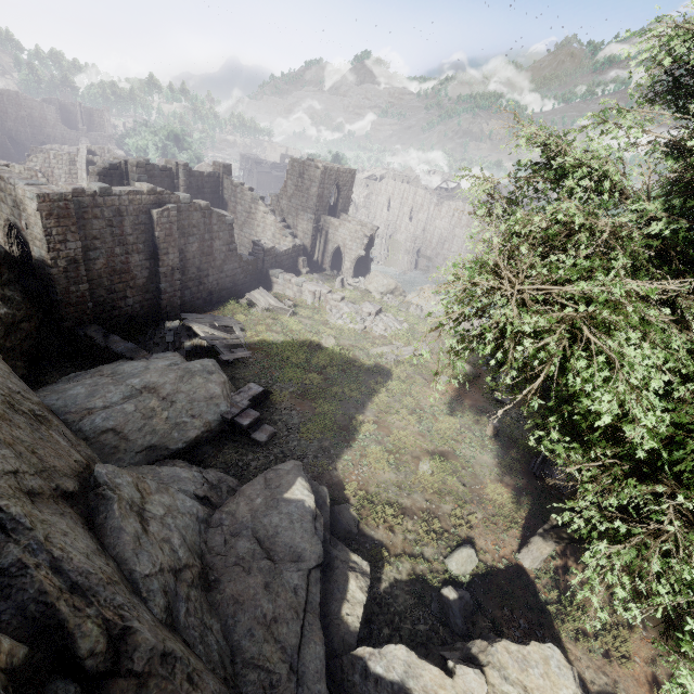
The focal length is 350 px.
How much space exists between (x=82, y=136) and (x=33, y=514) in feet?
316

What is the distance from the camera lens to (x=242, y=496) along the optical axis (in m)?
9.64

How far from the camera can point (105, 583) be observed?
4.87 metres

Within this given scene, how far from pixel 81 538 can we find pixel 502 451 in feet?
47.0

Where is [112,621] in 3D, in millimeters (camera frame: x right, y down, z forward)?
(-3045, 3565, 4500)

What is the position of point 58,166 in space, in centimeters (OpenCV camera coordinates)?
(-2977, -1860, 3575)

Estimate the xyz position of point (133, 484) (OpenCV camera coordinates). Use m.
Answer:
(-5.10, 3.28, 8.30)

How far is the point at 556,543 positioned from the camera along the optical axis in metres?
9.35

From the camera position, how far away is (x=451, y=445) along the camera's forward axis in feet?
48.1

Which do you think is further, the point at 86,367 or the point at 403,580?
the point at 86,367

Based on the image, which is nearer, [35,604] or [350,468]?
[35,604]

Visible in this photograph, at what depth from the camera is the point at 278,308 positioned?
24.6 m

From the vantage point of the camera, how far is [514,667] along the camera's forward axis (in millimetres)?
6367

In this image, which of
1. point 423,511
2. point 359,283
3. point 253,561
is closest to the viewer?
point 253,561

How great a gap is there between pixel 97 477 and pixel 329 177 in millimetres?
33025

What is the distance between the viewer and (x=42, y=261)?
14906 mm

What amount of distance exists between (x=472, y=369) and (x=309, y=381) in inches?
373

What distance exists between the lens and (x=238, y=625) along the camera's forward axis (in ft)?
21.8

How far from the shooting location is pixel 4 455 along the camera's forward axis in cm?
594

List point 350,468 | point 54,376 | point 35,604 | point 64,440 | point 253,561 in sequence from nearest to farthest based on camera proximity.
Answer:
point 35,604 < point 253,561 < point 64,440 < point 350,468 < point 54,376

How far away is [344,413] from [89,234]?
14223 millimetres

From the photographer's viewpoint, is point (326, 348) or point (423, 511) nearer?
point (423, 511)

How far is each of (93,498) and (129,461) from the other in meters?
4.47
